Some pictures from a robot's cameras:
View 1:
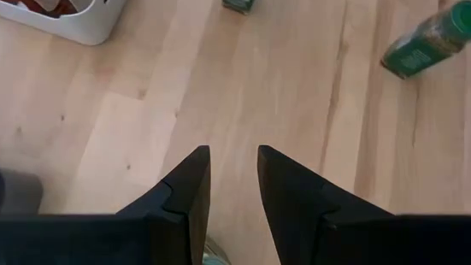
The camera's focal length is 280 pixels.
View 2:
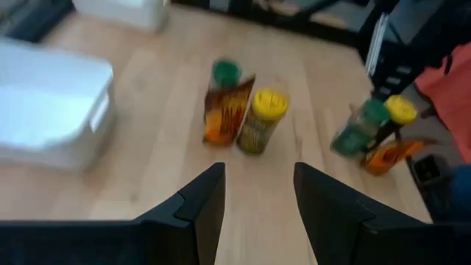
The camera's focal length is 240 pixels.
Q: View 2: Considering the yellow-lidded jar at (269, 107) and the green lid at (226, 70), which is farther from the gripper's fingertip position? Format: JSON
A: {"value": "green lid"}
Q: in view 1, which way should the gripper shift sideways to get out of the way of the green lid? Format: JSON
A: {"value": "left"}
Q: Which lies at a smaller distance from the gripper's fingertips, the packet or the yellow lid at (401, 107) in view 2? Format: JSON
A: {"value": "packet"}
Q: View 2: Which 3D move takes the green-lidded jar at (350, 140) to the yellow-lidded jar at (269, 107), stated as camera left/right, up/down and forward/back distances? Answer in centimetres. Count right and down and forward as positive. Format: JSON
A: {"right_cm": -15.1, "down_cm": -4.5, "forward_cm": -9.2}
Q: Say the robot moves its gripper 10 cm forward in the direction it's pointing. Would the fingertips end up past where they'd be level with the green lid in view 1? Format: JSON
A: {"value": false}
